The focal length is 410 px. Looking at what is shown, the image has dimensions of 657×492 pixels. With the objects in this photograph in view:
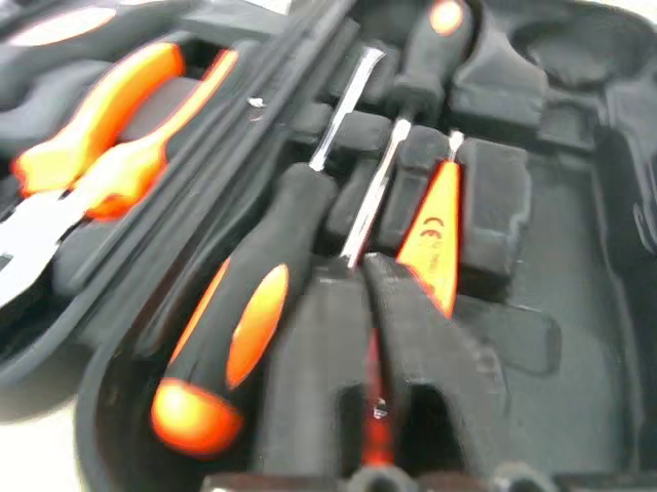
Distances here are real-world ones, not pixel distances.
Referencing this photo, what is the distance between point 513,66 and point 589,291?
0.104 meters

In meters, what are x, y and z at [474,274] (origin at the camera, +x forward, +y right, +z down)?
(0.116, 0.042, 0.007)

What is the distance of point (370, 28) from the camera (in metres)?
0.202

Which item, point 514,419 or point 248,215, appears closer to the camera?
point 514,419

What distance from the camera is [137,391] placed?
0.310 feet

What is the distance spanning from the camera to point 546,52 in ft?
0.621

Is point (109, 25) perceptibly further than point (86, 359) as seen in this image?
Yes

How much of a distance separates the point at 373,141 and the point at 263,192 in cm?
4.3

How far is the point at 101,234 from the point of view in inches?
4.54

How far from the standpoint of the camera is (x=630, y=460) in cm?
9.5

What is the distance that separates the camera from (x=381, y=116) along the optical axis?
15.2cm

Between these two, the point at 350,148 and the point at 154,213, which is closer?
the point at 154,213

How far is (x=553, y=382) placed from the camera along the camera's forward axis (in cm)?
10.7

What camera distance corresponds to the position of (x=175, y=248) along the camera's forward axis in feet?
0.360

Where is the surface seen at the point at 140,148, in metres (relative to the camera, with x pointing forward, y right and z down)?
(0.134, -0.063, -0.034)

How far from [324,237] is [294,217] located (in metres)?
0.011

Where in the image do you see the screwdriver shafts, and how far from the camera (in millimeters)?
[375, 196], 130 millimeters

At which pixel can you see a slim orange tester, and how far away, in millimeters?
(431, 241), 114 millimeters

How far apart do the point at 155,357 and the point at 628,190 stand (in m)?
0.149
